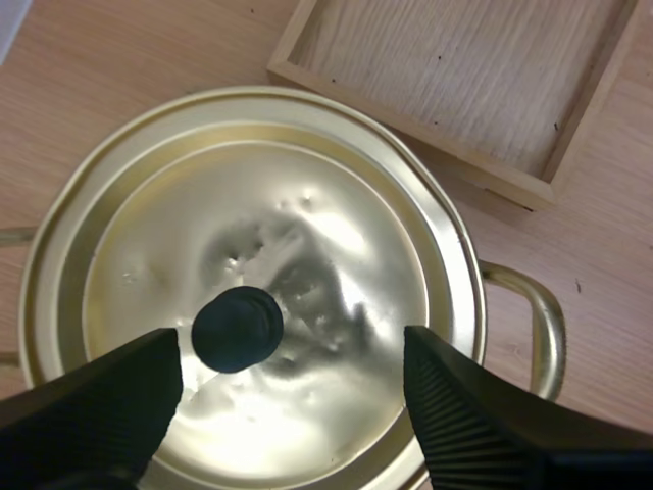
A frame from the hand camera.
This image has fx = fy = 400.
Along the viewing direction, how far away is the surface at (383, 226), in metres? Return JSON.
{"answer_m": 0.138}
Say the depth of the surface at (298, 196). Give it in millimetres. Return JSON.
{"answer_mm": 139}
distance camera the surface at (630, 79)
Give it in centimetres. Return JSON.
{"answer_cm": 20.2}
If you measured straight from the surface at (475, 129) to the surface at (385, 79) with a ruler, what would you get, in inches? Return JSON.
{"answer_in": 2.0}
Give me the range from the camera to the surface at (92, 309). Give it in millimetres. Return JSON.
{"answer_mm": 141}
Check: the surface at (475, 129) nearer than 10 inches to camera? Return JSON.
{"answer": true}
